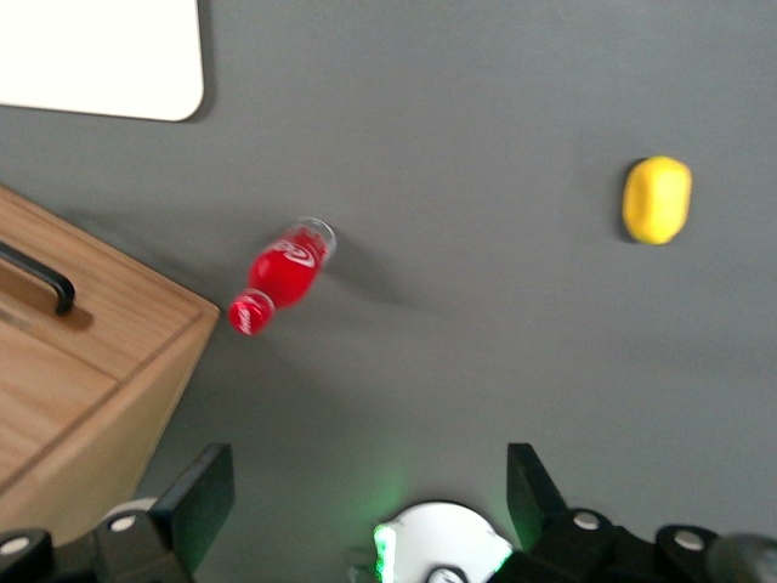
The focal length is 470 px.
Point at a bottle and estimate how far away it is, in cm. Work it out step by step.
Pixel: (282, 273)
Edge pixels: (259, 254), (302, 297)
Apparent size = √((302 - 259)² + (297 - 254)²) = 61 px
Physical size ≈ 5.1 cm
Depth = focal length × physical size / apparent size = 470 × 5.1 / 61 = 39.3 cm
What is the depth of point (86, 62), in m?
0.445
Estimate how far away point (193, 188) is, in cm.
48.9
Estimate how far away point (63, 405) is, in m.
0.345
